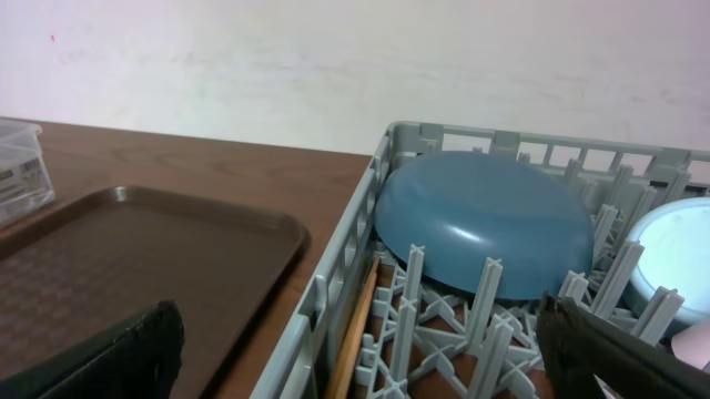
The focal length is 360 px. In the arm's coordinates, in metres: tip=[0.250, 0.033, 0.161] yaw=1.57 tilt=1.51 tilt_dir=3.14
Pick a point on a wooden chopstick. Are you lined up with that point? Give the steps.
Wooden chopstick: at (353, 339)
Spot straight below the gripper: below the picture
Gap right in the picture ≈ 0.001 m
Gap up in the picture ≈ 0.122 m
Picture right, in the arm's axes = (cos(yaw), sin(yaw)) = (cos(1.57), sin(1.57)) = (0.001, 1.000)
Picture up, in the arm's axes = (-sin(yaw), cos(yaw)) = (-1.000, 0.001)
Move = gap right * picture right + gap up * picture up = 0.001 * (0.001, 1.000) + 0.122 * (-1.000, 0.001) = (-0.122, 0.001) m
Goal = tip + move = (0.250, 0.033) + (-0.122, 0.001) = (0.128, 0.034) m
Distance to move = sqrt((-0.122)^2 + 0.001^2) = 0.122 m
Lined up (within 0.02 m)? 0.122 >= 0.02, so no
